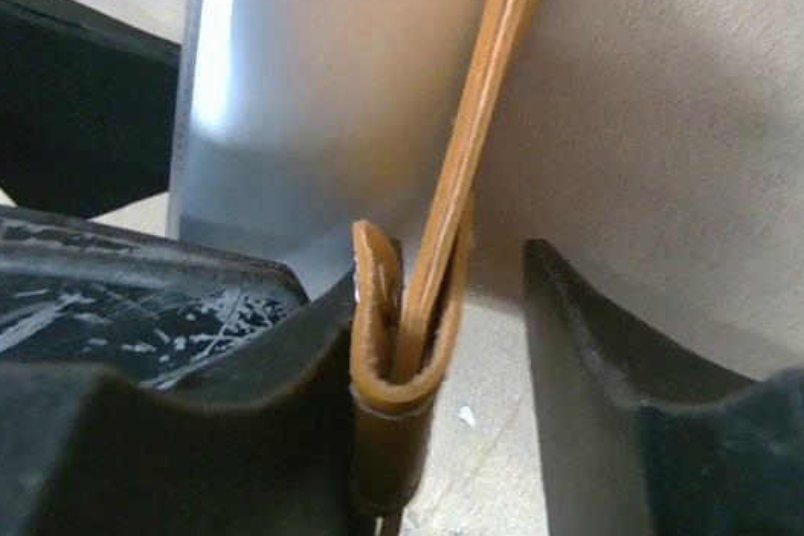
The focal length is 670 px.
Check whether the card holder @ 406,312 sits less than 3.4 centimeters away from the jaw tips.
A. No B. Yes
A
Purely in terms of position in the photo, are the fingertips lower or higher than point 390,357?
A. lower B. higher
B
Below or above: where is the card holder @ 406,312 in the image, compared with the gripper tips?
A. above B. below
B
